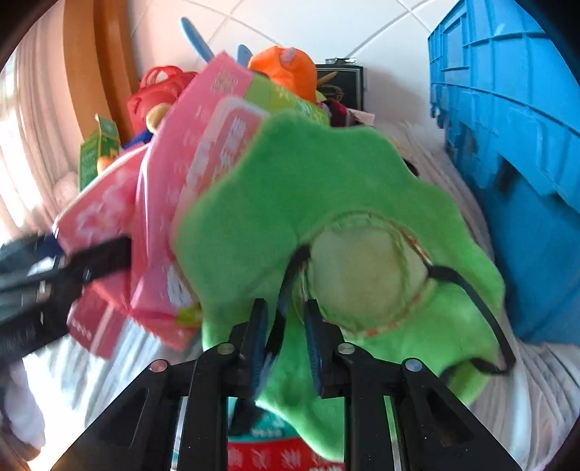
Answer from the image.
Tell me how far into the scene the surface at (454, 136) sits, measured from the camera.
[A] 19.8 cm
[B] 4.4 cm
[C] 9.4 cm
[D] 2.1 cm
[A] 19.8 cm
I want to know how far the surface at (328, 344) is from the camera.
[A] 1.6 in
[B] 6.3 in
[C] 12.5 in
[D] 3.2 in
[D] 3.2 in
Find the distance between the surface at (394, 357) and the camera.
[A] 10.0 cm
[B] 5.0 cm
[A] 10.0 cm
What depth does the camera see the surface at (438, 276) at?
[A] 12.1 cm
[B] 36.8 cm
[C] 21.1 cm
[A] 12.1 cm
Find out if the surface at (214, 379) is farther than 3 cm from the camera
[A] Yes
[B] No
[A] Yes
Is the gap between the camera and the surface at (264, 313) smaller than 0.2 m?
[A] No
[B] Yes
[B] Yes
